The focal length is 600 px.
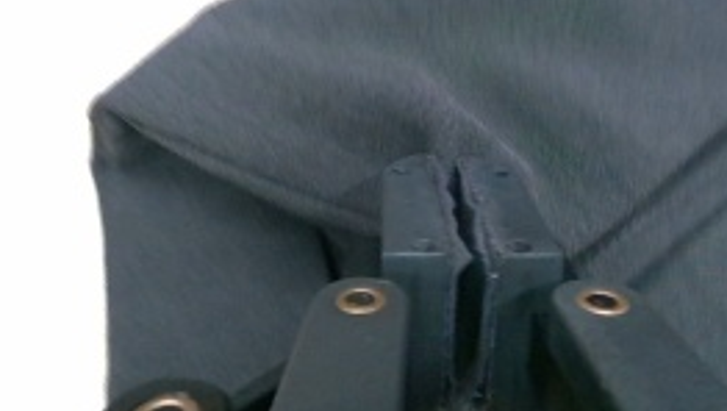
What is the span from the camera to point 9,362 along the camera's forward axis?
0.150m

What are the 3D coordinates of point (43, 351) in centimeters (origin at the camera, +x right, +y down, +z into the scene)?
(-7.7, 3.5, 15.0)

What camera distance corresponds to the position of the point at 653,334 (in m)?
0.066

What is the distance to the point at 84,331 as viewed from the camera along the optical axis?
14.3cm

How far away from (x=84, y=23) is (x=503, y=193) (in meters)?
0.144

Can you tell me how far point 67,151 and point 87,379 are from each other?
6.4cm

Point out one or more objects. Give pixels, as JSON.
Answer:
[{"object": "skirt", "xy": [667, 54]}]

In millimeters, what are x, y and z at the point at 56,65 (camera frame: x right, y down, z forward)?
(-89, -41, 177)

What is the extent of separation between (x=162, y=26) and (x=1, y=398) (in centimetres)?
10.7

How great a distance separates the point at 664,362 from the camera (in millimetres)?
62

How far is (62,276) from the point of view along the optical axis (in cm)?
15.2

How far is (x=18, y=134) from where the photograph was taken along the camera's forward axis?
17.1 centimetres

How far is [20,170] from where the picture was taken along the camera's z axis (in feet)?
0.548

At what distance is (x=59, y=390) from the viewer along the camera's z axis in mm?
142
